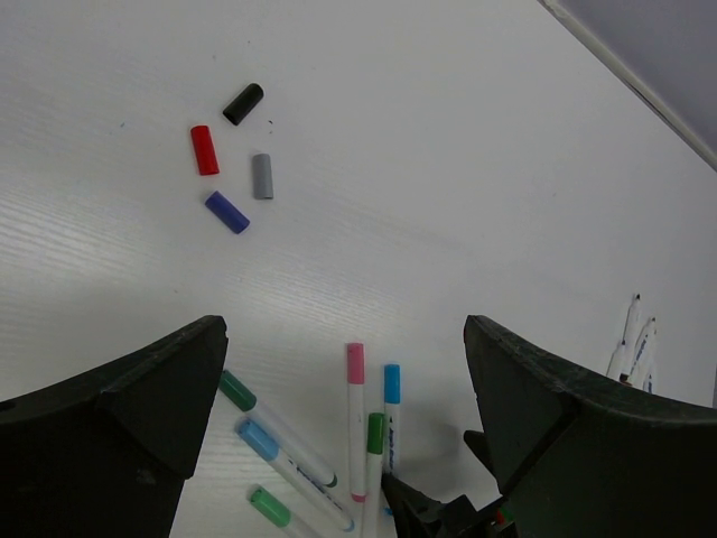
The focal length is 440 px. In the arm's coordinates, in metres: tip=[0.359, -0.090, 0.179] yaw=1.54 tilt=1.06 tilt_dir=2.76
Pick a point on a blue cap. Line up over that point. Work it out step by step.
Blue cap: pixel (250, 432)
Going straight down, the gripper lands at: (224, 316)
Offset right in the picture ≈ 0.017 m
Offset up in the picture ≈ -0.077 m
Picture right, in the arm's axes = (cos(yaw), sin(yaw)) = (cos(1.54), sin(1.54)) = (0.031, 1.000)
Picture up, in the arm's axes = (-sin(yaw), cos(yaw)) = (-1.000, 0.031)
Move = offset right × picture right + offset up × picture up = 0.017 × (0.031, 1.000) + (-0.077) × (-1.000, 0.031) = (0.078, 0.015) m
Goal = tip + move = (0.359, -0.090) + (0.078, 0.015) = (0.437, -0.075) m
Distance to move = √(0.078² + 0.015²) = 0.079 m
Already lined up (within 0.02 m)? 0.079 ≥ 0.02, so no
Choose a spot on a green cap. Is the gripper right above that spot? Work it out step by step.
Green cap: pixel (232, 387)
Going straight down, the gripper lands at: (224, 316)
Offset right in the picture ≈ 0.005 m
Offset up in the picture ≈ -0.046 m
Picture right, in the arm's axes = (cos(yaw), sin(yaw)) = (cos(1.54), sin(1.54)) = (0.031, 1.000)
Picture up, in the arm's axes = (-sin(yaw), cos(yaw)) = (-1.000, 0.031)
Move = offset right × picture right + offset up × picture up = 0.005 × (0.031, 1.000) + (-0.046) × (-1.000, 0.031) = (0.046, 0.004) m
Goal = tip + move = (0.359, -0.090) + (0.046, 0.004) = (0.405, -0.086) m
Distance to move = √(0.046² + 0.004²) = 0.046 m
Lined up (within 0.02 m)? 0.046 ≥ 0.02, so no
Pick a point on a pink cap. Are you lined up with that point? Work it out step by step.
Pink cap: pixel (354, 350)
Going straight down, the gripper lands at: (224, 316)
Offset right in the picture ≈ 0.100 m
Offset up in the picture ≈ -0.027 m
Picture right, in the arm's axes = (cos(yaw), sin(yaw)) = (cos(1.54), sin(1.54)) = (0.031, 1.000)
Picture up, in the arm's axes = (-sin(yaw), cos(yaw)) = (-1.000, 0.031)
Move = offset right × picture right + offset up × picture up = 0.100 × (0.031, 1.000) + (-0.027) × (-1.000, 0.031) = (0.030, 0.099) m
Goal = tip + move = (0.359, -0.090) + (0.030, 0.099) = (0.389, 0.009) m
Distance to move = √(0.030² + 0.099²) = 0.103 m
Lined up (within 0.02 m)? 0.103 ≥ 0.02, so no
